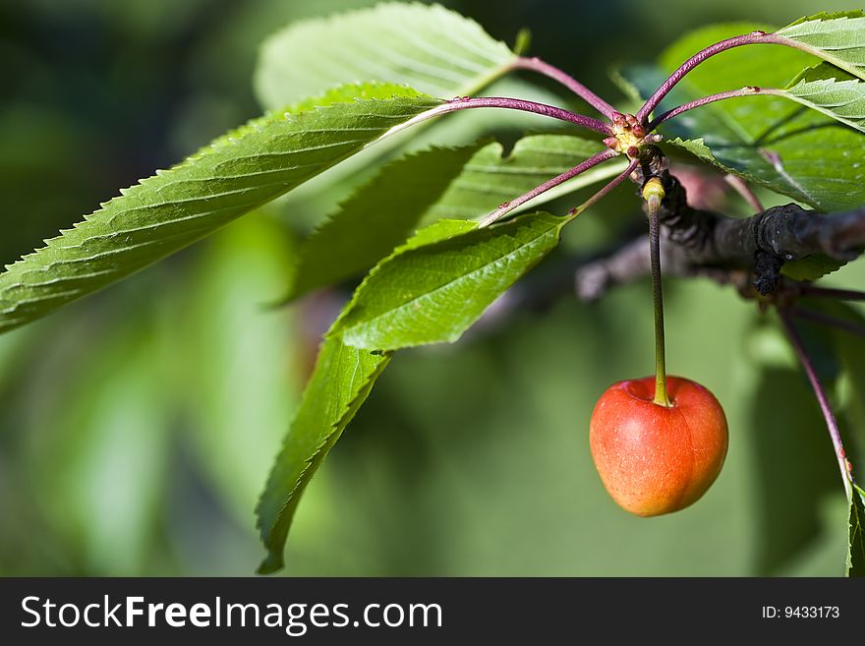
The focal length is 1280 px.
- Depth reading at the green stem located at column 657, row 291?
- Approx. 17.6 centimetres
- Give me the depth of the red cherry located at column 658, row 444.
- Approx. 18.0 centimetres
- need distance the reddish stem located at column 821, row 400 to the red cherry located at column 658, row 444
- Approx. 3.5 centimetres
